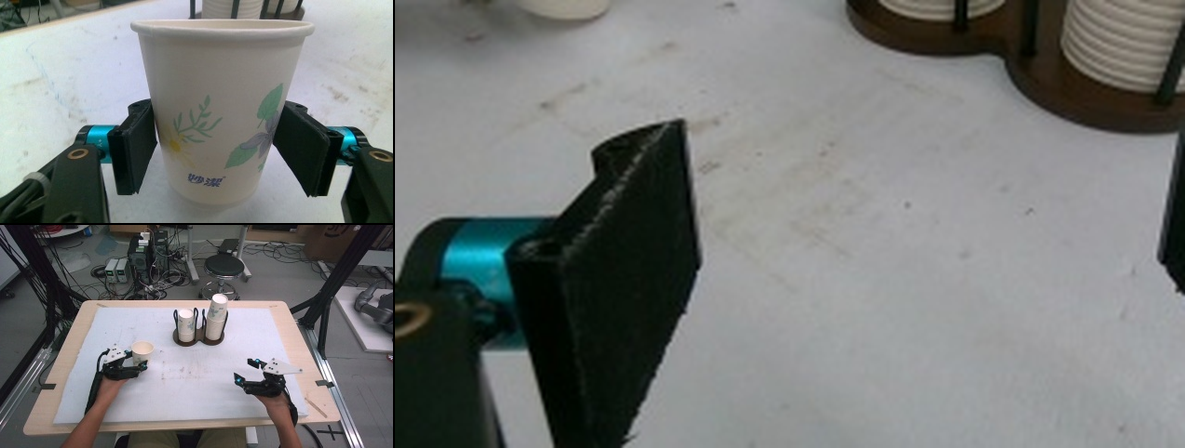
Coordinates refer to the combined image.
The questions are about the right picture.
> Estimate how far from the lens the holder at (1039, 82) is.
27.9 centimeters
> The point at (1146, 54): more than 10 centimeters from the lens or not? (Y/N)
Y
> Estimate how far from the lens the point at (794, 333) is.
21.4 centimeters
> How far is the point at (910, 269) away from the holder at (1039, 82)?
11.4 centimeters
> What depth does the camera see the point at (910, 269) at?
22.7 centimeters
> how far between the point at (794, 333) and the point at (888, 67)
15.9 centimeters
